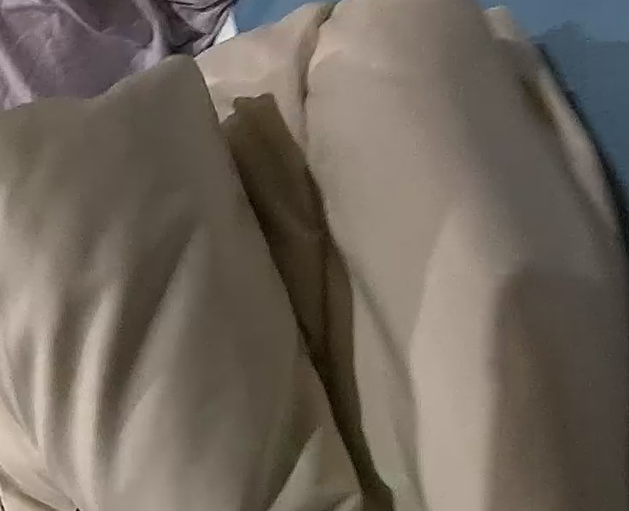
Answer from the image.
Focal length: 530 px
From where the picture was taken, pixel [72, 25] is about 32.6 centimetres away.
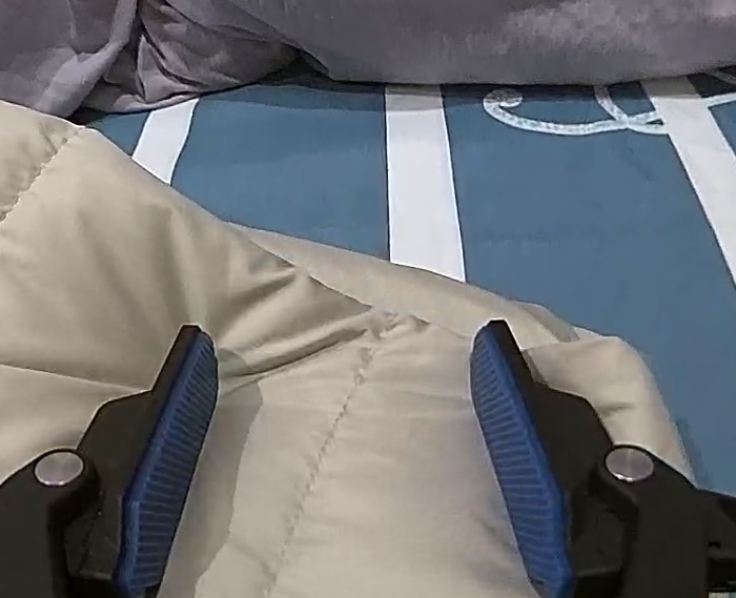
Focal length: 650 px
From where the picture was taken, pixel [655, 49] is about 26.5 centimetres away.
